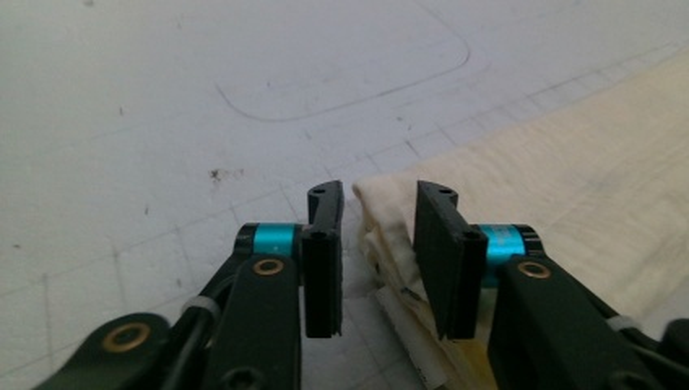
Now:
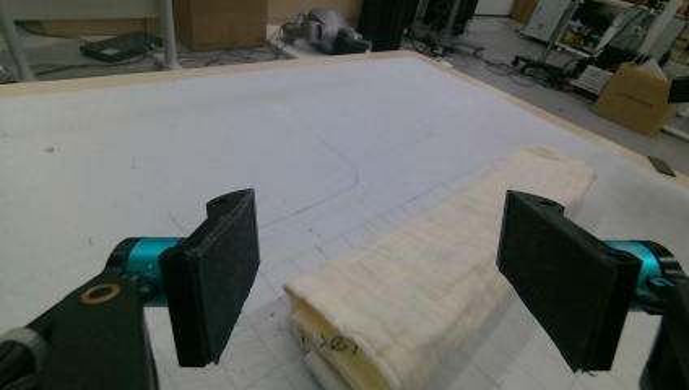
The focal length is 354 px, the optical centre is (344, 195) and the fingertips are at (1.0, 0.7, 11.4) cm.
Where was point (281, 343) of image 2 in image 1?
[348, 268]
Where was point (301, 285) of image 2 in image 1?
[377, 191]
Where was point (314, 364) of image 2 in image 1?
[389, 305]
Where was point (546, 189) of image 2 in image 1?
out of view
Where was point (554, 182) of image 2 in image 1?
out of view
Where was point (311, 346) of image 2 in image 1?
[388, 282]
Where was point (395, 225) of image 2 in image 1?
[522, 120]
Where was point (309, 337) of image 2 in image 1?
[388, 272]
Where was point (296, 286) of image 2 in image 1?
[371, 193]
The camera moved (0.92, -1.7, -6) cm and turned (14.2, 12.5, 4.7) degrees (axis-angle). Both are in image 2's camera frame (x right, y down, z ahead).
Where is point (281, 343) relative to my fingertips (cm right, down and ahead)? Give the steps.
Same point in image 1: (348, 268)
Lens distortion: small
Corrected for the turn = (348, 268) rotated by (-14.2, -12.5, -4.7) degrees = (277, 372)
Disparity in y = 372 − 343 = 29 px
Pixels from centre = 372 − 195 = 177 px
Depth = (focal length × move down − pixels from centre × move ahead) ÷ disparity = (354 × (-1.7) − 177 × (-6)) ÷ 29 = (-601.8 − (-1062)) ÷ 29 = 460.2 ÷ 29 = 15.9 cm
Right of the camera = (x − centre x) × depth ÷ focal length = (281 − 344) × 15.9 ÷ 354 = -2.8 cm
Down from the camera = (y − centre y) × depth ÷ focal length = (343 − 195) × 15.9 ÷ 354 = 6.6 cm
Offset = (right, down, depth) − fingertips = (-2.8, 6.6, 15.9) − (1.0, 0.7, 11.4) = (-3.8, 5.9, 4.5) cm
Would closing now pinch that exact spot? no
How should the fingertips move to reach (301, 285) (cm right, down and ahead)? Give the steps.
Same point in image 1: (377, 191)
Lens distortion: small
Corrected for the turn = (377, 191) rotated by (-14.2, -12.5, -4.7) degrees = (302, 281)
Disparity in y = 281 − 285 = -4 px, too small to triangulate
Estimated depth ≈ 16.1 cm
Right of the camera = (x − centre x) × depth ÷ focal length = (301 − 344) × 16.1 ÷ 354 = -2.0 cm
Down from the camera = (y − centre y) × depth ÷ focal length = (285 − 195) × 16.1 ÷ 354 = 4.1 cm
Offset = (right, down, depth) − fingertips = (-2.0, 4.1, 16.1) − (1.0, 0.7, 11.4) = (-3.0, 3.4, 4.7) cm
Would closing now pinch that exact spot? no
